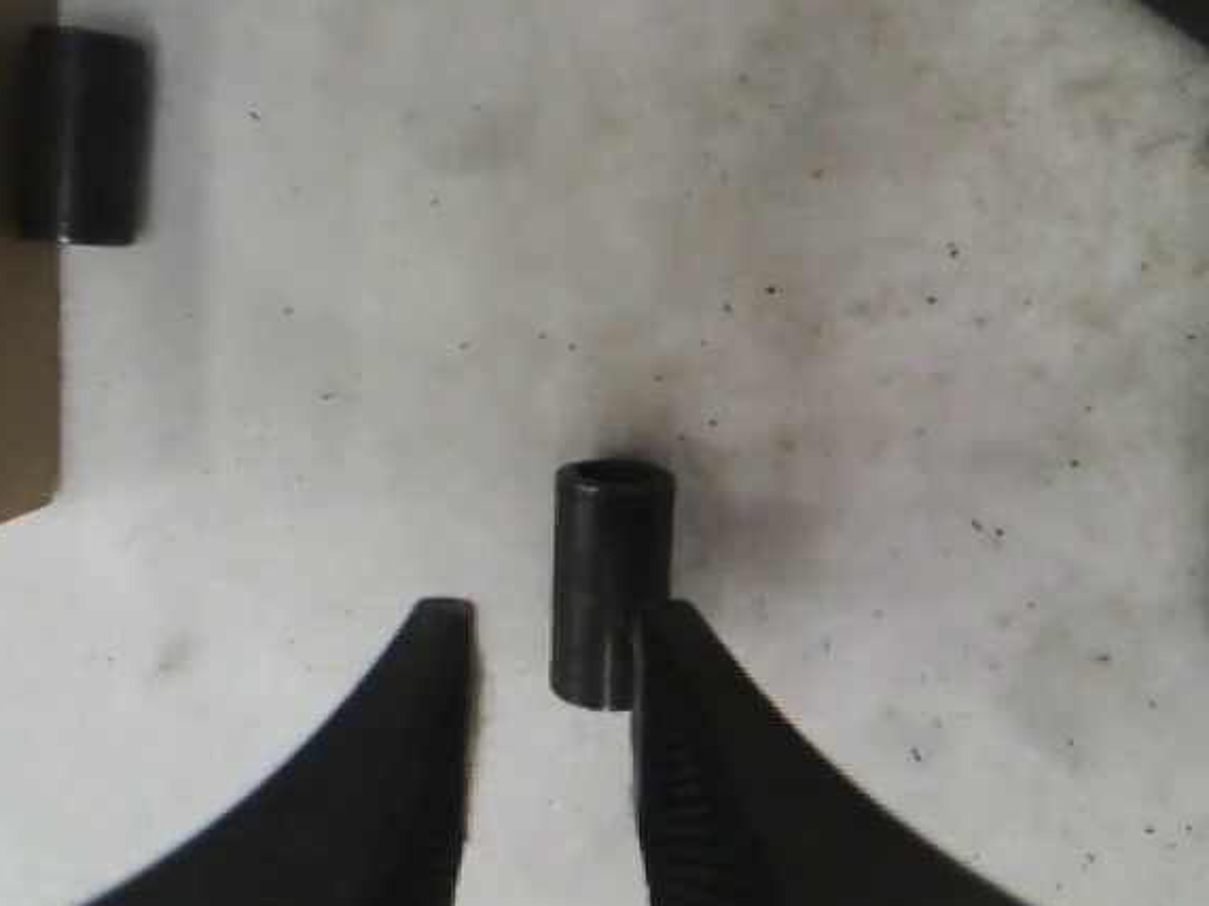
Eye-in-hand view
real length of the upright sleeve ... 37 mm
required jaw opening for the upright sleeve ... 17 mm
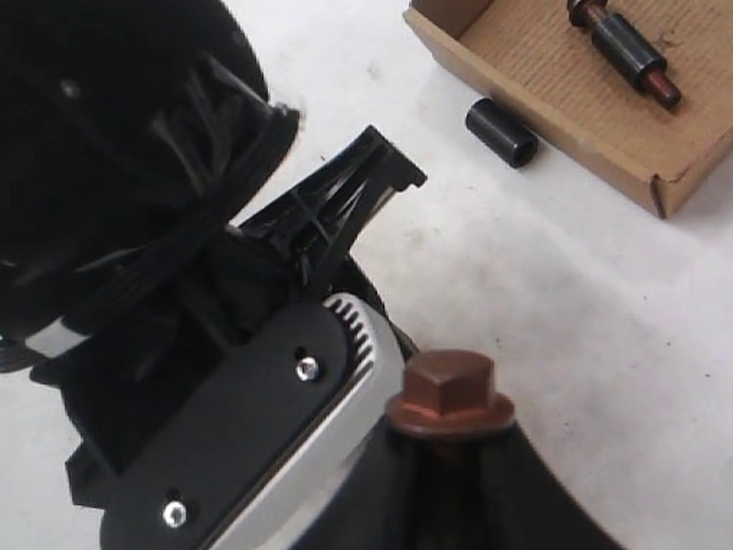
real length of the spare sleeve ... 38 mm
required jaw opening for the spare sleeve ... 19 mm
